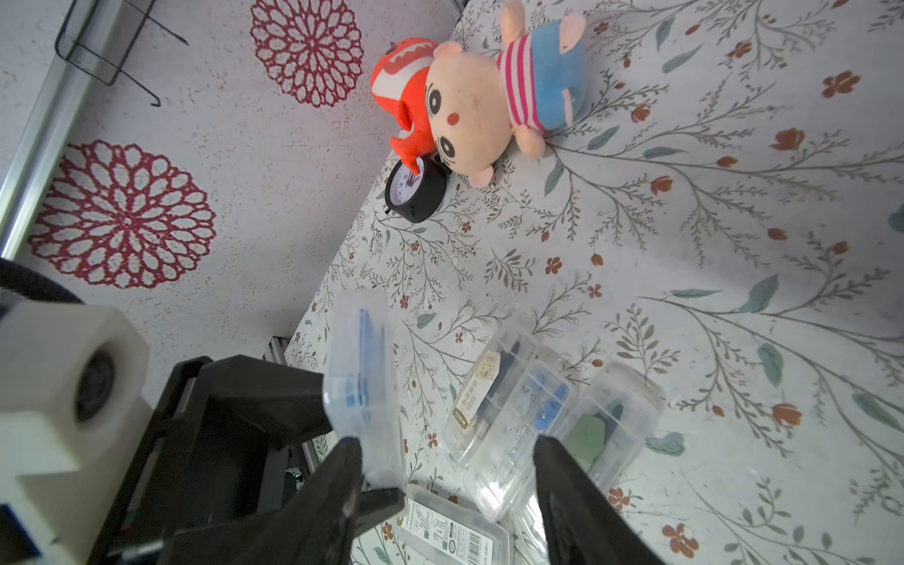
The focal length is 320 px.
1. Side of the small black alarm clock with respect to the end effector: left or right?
Left
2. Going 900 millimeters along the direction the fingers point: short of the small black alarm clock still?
No
